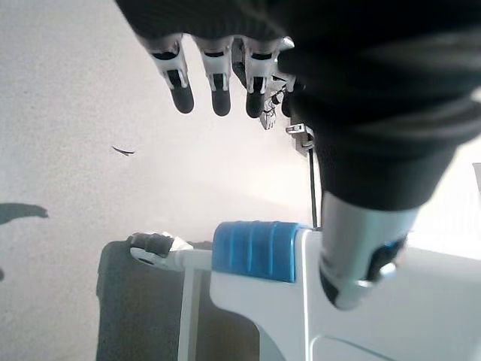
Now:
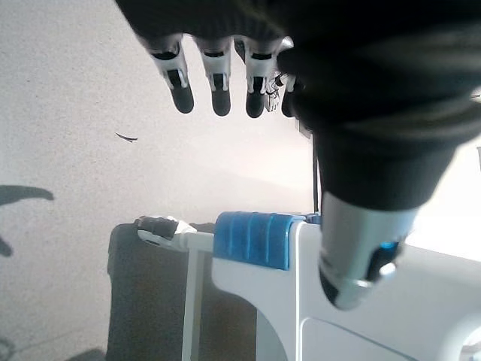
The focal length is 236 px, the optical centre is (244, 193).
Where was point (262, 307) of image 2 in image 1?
[266, 326]
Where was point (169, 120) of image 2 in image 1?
[167, 135]
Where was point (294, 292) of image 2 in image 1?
[303, 307]
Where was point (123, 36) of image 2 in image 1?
[124, 54]
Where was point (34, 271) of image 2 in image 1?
[16, 290]
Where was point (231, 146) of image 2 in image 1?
[229, 163]
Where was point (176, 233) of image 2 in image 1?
[172, 250]
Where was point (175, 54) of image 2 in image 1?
on the gripper
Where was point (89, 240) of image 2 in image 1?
[77, 257]
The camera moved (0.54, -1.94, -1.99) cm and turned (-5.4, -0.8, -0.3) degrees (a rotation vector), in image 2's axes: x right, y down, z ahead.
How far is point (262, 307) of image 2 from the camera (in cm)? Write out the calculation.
Match in image 1: (266, 326)
Lens distortion: small
Corrected for the turn = (266, 326) rotated by (5.4, 0.8, 0.3) degrees = (268, 298)
Parallax in y = 298 - 307 = -9 px, too small to triangulate
Estimated depth ~ 29.5 cm
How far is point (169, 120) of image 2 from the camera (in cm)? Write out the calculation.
Match in image 1: (167, 135)
Lens distortion: small
Corrected for the turn = (167, 135) rotated by (5.4, 0.8, 0.3) degrees = (169, 111)
Parallax in y = 111 - 120 = -9 px, too small to triangulate
Estimated depth ~ 70.7 cm
